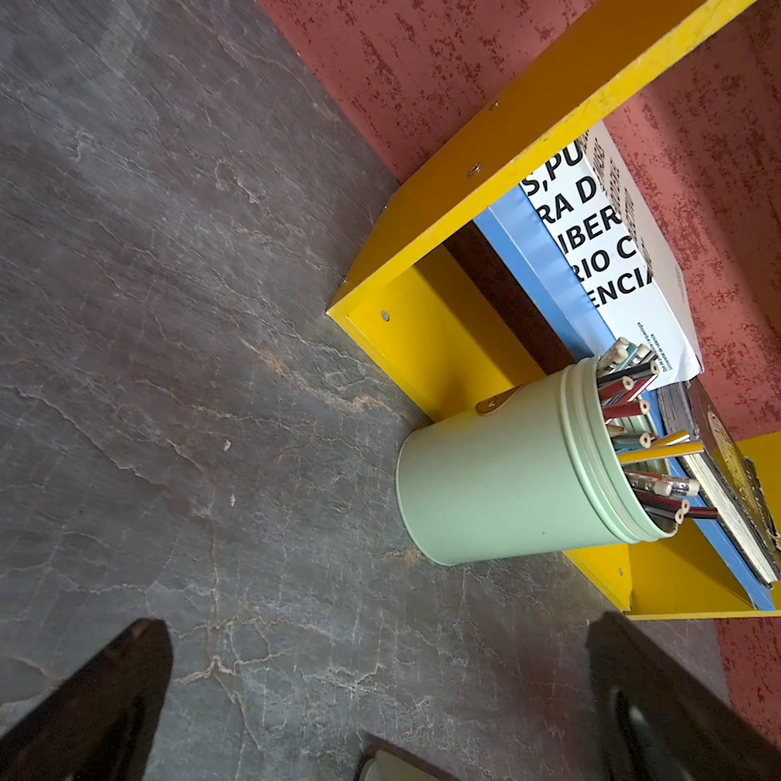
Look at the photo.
Input: In this image, how far are the gripper's fingertips from the green pencil cup?
1) 20 inches
2) 12 inches
3) 8 inches
Output: 3
